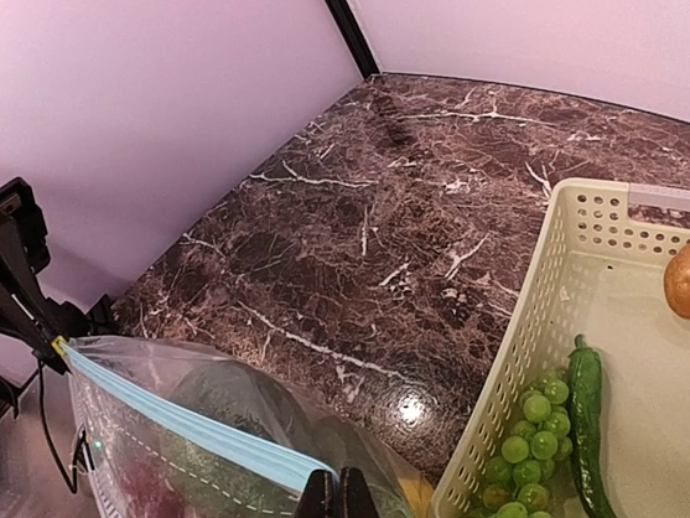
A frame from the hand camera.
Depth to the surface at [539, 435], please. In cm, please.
~23.5 centimeters.
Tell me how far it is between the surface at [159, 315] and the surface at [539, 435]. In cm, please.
~53.8 centimeters.
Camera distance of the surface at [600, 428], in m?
~0.258 meters.
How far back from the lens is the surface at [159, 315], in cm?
~59.1 centimeters.
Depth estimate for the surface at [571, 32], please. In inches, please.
~18.9 inches.
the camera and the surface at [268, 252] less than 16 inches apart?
No.
